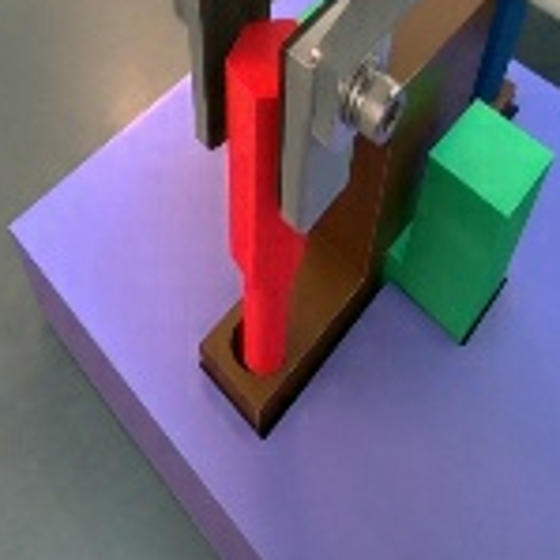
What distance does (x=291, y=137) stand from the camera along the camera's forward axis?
5.27 inches

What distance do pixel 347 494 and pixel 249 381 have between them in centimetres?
4.4

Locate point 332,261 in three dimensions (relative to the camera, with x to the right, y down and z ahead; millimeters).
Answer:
(20, -6, 233)

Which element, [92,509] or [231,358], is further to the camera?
[92,509]

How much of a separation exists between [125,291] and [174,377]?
37 millimetres

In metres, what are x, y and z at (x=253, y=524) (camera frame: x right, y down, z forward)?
(-0.009, 0.061, 0.195)

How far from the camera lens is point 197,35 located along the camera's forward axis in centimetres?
13.5

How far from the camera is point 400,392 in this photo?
0.220m

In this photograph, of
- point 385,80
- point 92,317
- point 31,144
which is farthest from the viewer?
point 31,144

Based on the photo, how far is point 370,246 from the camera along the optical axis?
0.217 m

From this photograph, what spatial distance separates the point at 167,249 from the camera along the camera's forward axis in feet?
0.803

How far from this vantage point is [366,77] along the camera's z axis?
118 millimetres

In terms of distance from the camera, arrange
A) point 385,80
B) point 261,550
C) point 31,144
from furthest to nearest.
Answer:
point 31,144 → point 261,550 → point 385,80

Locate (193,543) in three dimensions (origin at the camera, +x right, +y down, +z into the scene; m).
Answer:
(-0.036, 0.083, 0.244)

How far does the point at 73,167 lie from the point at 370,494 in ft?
0.751

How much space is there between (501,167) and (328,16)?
95mm

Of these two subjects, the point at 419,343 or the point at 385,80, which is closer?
the point at 385,80

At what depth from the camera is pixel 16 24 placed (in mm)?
395

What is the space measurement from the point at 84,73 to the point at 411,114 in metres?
0.259

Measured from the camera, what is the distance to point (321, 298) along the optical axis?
0.737 ft

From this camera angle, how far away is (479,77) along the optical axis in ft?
0.898

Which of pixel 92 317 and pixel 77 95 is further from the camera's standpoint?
pixel 77 95

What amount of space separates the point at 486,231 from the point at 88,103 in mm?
261
